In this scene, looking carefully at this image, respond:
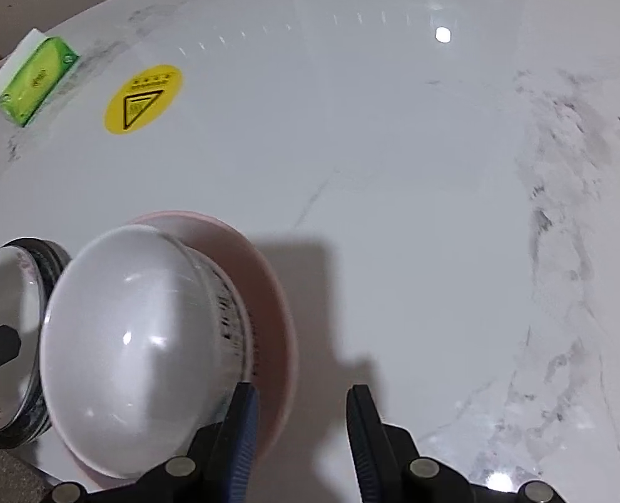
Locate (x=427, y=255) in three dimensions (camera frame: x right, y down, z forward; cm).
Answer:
(7.5, 0.1, 23.8)

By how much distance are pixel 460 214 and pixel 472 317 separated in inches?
2.76

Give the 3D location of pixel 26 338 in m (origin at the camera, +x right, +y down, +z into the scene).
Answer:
(-0.260, 0.073, 0.276)

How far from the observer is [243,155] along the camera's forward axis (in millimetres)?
298

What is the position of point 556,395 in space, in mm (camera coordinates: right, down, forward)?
(152, 83, 188)

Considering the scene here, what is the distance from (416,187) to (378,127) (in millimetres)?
61

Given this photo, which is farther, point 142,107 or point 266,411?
point 142,107

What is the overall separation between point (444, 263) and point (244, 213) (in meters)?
0.144

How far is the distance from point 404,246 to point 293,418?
0.424 ft

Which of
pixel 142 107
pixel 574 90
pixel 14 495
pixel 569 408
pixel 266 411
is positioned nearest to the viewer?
pixel 266 411

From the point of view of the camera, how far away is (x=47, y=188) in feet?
1.155

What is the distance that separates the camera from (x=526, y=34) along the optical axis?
0.968ft

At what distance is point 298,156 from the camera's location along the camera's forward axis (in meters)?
0.286

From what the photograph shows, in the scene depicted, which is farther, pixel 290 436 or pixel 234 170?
pixel 234 170

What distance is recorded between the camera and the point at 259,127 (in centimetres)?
30.6

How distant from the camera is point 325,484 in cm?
20.0

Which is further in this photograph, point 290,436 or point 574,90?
point 574,90

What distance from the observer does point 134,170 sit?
0.322 metres

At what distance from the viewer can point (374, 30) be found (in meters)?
0.327

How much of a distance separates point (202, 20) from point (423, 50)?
0.270 meters

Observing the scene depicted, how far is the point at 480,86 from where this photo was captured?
27.9 cm

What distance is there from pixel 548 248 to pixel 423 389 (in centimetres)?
12.6

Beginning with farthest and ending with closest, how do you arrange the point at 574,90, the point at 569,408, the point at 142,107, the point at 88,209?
the point at 142,107 → the point at 88,209 → the point at 574,90 → the point at 569,408
